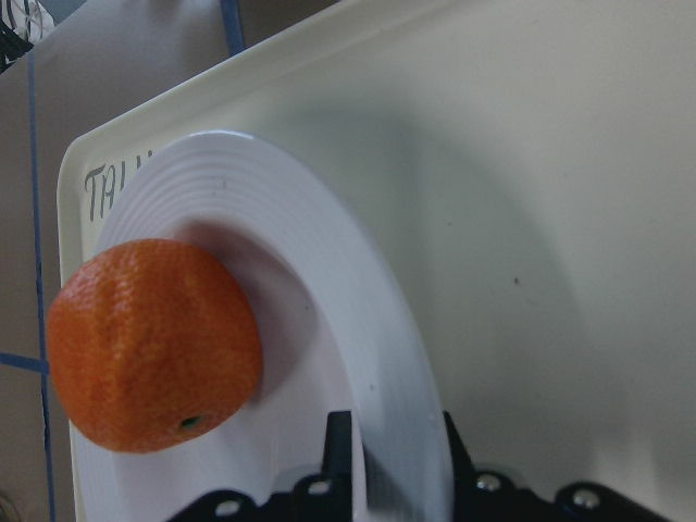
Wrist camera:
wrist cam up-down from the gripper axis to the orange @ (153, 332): up 3.2 centimeters
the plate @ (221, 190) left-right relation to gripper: left
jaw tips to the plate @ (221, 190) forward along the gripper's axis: 2.3 centimeters
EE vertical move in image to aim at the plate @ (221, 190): up
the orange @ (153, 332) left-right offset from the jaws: left 7.9 centimeters
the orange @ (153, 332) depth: 17.3 centimeters
